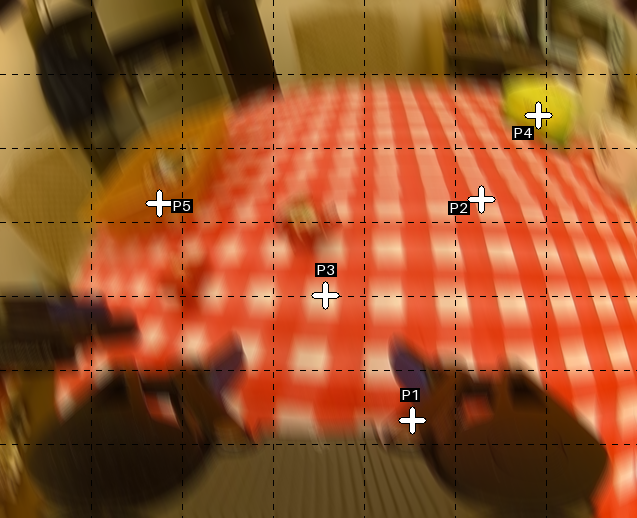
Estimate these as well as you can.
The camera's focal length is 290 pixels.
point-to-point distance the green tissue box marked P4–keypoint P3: 17.6 in
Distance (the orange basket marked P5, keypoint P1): 15.4 in
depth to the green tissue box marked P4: 13.0 in
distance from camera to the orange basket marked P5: 13.7 in
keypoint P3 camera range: 10.2 in
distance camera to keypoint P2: 11.5 in
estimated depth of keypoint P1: 2.5 in
